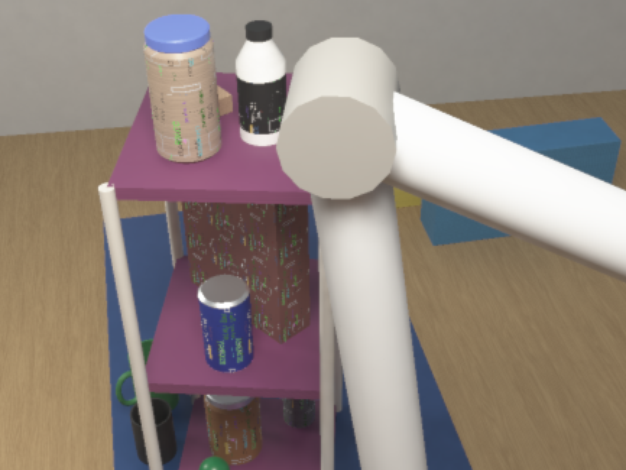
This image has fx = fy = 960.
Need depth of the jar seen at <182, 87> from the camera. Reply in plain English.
I'd estimate 1.1 m.
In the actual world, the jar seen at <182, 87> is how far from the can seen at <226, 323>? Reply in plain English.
Looks like 0.3 m.
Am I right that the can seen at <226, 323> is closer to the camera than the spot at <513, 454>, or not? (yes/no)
Yes.
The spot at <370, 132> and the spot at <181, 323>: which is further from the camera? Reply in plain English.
The spot at <181, 323> is the more distant one.
